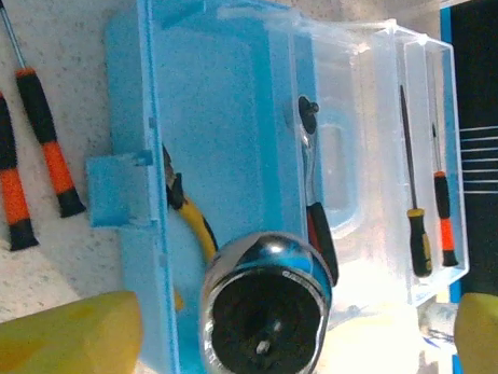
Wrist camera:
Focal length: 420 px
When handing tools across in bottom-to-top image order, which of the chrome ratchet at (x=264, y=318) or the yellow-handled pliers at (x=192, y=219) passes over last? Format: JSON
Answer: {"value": "the yellow-handled pliers"}
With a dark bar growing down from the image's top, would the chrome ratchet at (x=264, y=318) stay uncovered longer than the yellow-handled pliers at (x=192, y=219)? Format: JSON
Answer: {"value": "yes"}
